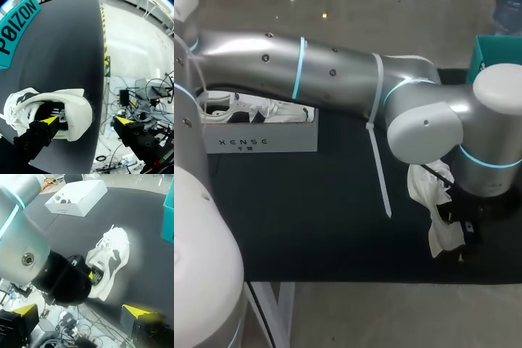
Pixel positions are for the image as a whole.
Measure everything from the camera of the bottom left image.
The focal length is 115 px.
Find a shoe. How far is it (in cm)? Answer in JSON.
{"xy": [108, 260], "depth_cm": 34.2}
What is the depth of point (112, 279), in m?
0.38
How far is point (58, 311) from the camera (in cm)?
119.2
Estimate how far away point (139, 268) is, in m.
0.36
